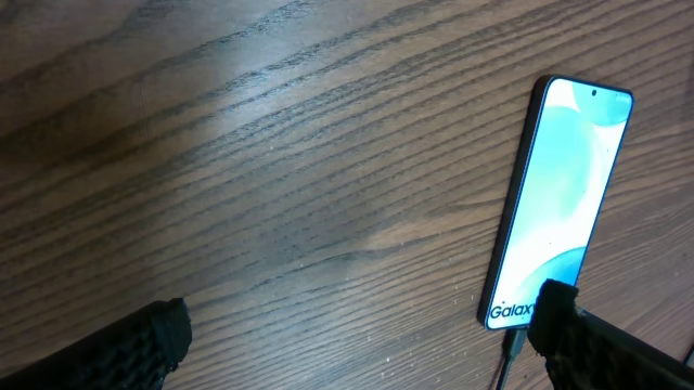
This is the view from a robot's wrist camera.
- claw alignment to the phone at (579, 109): right: 13.2 cm; up: 2.9 cm
